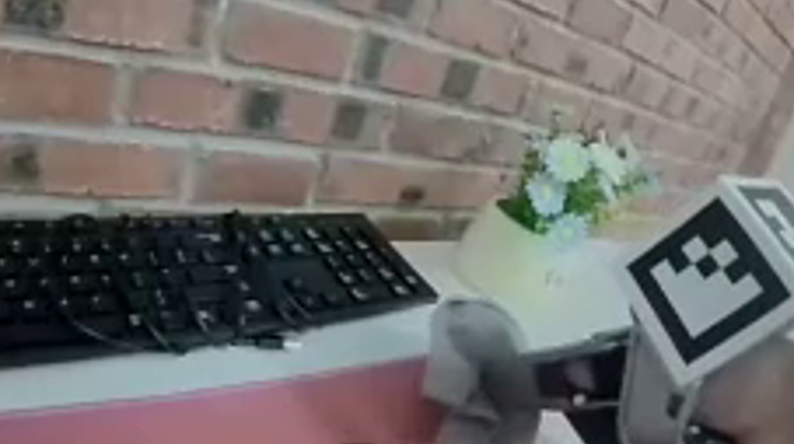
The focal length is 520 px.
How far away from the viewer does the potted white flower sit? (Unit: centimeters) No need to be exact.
41 centimeters
